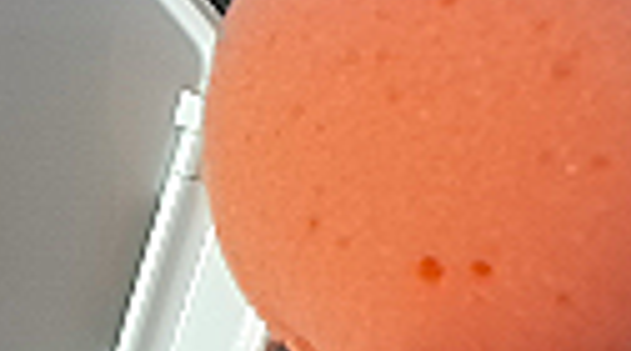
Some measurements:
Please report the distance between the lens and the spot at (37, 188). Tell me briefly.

About 21.7 cm.

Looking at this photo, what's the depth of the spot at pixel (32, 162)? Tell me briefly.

It's roughly 21.5 cm from the lens.

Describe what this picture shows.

A rounded, pitted orange object fills most of the view up close, with a white edge or frame and a plain grey surface behind it on the left.

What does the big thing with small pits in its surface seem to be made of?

Soft foam or sponge

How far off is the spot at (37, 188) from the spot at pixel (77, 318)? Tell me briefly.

I get 7.2 cm.

